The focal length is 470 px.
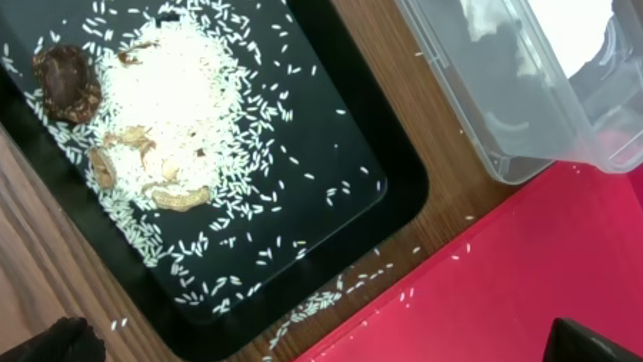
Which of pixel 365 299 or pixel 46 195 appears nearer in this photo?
pixel 46 195

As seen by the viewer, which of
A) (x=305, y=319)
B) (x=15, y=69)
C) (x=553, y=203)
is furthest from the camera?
(x=553, y=203)

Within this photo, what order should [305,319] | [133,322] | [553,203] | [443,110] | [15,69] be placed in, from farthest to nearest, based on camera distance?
1. [553,203]
2. [443,110]
3. [305,319]
4. [133,322]
5. [15,69]

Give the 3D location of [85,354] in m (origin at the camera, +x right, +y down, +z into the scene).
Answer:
(-0.046, 0.034, 0.090)

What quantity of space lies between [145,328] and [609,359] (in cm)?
27.5

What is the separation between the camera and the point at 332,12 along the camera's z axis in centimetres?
28.4

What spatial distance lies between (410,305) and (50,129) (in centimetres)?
26.5

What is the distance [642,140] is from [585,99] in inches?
4.43

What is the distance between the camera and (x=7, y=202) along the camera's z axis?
26.6 cm

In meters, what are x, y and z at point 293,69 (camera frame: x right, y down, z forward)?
(-0.019, -0.074, 0.309)

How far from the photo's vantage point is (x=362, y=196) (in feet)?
1.076

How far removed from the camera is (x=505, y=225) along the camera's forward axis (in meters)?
0.364

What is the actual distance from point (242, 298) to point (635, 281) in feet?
1.137

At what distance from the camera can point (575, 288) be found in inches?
15.27

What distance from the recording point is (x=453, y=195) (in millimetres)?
353

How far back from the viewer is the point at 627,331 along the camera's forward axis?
1.338ft

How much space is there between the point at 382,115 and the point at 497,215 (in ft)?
0.439

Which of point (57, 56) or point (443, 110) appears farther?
point (443, 110)

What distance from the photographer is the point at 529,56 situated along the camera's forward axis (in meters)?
0.260

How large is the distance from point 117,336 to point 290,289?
11.0cm

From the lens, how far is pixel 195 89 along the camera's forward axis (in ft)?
0.956

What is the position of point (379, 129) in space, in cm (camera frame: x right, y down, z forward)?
(3.9, -3.5, 31.4)

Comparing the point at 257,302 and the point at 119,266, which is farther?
the point at 257,302
